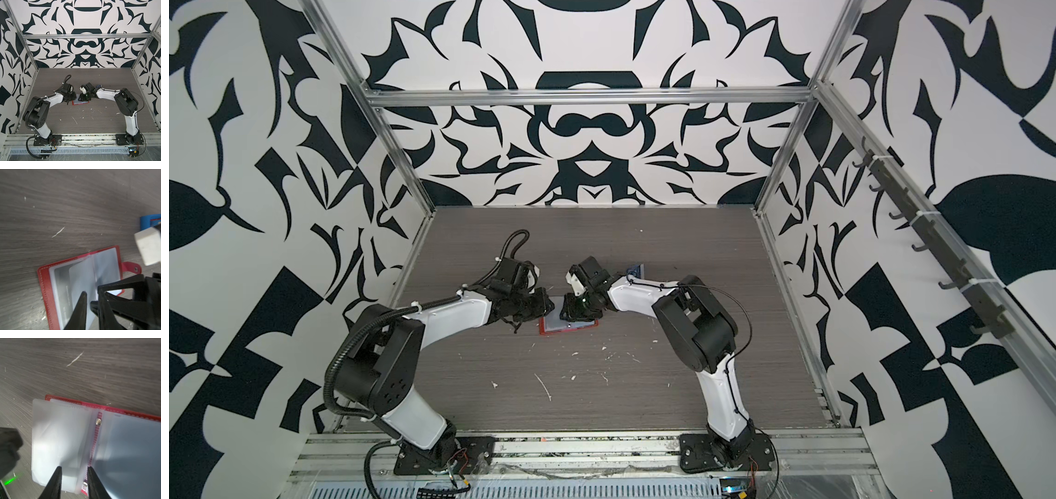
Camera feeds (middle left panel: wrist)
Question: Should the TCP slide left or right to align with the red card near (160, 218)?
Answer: Relative to the end effector, the red card near (160, 218) falls on the right.

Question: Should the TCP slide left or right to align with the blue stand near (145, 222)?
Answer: Relative to the end effector, the blue stand near (145, 222) falls on the right.

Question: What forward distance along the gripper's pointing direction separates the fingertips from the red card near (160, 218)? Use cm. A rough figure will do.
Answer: The axial distance from the jaws to the red card near (160, 218) is 17 cm.

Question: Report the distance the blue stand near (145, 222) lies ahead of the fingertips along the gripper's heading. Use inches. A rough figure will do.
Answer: The fingertips would draw even with the blue stand near (145, 222) after a forward move of 7 in.

